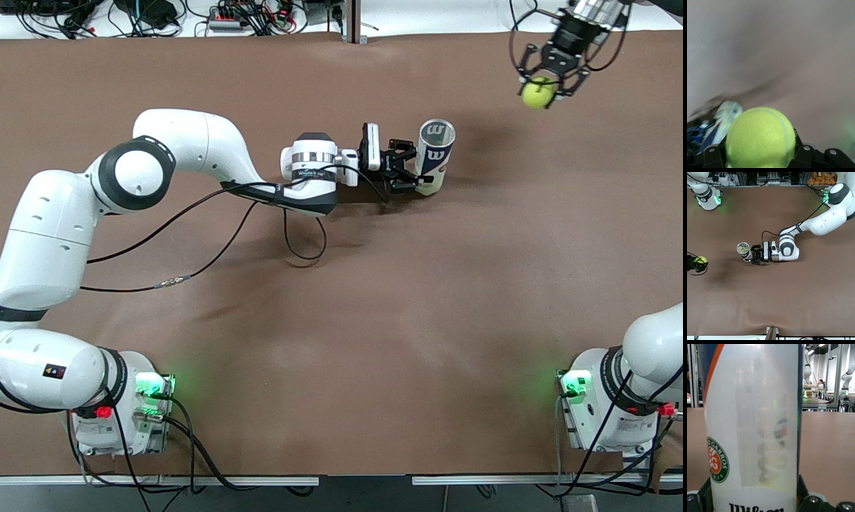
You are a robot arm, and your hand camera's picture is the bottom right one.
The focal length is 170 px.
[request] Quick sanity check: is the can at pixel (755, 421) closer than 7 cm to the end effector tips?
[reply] No.
